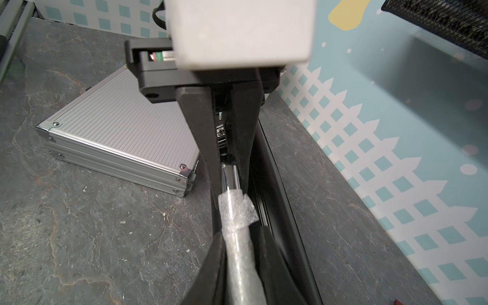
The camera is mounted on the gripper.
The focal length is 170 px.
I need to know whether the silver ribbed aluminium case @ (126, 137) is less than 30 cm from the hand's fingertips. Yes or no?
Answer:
Yes
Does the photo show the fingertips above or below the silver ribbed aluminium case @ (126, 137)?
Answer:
Below
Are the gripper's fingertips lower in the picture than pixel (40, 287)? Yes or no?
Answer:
No
